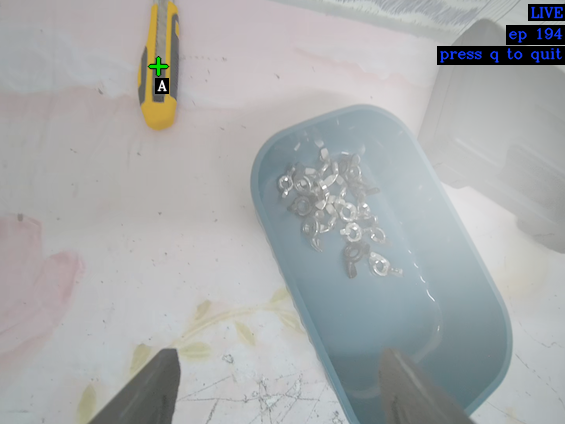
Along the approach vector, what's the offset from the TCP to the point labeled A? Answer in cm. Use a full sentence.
Only counting the approach direction, the point labeled A is forward of the fingertip plane by 22.9 cm.

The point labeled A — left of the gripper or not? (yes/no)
Yes.

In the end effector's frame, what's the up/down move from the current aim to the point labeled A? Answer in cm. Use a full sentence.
Viewed through the wrist-mounted camera, the point labeled A is displaced vertically from the gripper's boresight by 9.4 cm up.

